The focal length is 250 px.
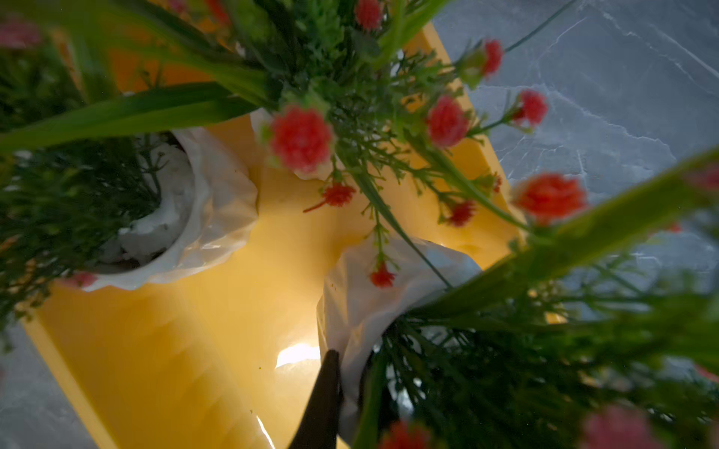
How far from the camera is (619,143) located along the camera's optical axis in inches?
9.50

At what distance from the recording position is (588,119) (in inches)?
9.32

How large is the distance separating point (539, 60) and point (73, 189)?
0.325 meters

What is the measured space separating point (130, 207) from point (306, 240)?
110 millimetres

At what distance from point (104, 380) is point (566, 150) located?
14.76 inches

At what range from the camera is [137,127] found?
61 millimetres

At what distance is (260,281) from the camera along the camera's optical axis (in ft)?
0.650

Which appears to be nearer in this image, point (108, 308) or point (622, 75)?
point (108, 308)

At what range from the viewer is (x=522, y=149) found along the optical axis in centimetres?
22.9

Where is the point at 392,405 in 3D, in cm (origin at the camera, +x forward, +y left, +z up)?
(6.7, -1.1, -4.7)

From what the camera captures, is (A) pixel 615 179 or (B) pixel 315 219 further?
(A) pixel 615 179

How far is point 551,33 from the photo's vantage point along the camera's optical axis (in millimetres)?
230

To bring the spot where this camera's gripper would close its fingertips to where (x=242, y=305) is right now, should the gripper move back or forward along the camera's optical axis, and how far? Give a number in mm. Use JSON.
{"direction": "forward", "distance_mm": 102}

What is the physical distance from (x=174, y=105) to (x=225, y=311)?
170 mm

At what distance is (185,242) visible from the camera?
118mm

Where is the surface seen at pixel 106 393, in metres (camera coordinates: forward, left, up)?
(0.132, 0.129, -0.085)

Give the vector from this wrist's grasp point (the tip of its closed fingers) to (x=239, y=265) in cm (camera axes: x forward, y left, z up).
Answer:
(10.0, 8.8, 1.8)

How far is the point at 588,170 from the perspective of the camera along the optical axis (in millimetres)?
238

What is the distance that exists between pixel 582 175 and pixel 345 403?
0.942 ft

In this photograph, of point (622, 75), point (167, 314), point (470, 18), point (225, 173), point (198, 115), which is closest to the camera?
point (198, 115)

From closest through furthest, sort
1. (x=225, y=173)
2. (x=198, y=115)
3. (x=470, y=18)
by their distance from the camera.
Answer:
(x=198, y=115)
(x=225, y=173)
(x=470, y=18)

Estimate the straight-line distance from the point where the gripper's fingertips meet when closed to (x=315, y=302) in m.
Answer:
0.112

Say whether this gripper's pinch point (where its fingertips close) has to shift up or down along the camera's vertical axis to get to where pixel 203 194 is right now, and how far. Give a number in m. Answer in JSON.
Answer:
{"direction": "up", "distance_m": 0.062}

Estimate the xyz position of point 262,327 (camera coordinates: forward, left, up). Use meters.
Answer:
(0.199, 0.071, -0.079)

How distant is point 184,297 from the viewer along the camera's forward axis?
19.3cm

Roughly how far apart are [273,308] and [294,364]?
4.7 centimetres

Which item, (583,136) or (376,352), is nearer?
(376,352)
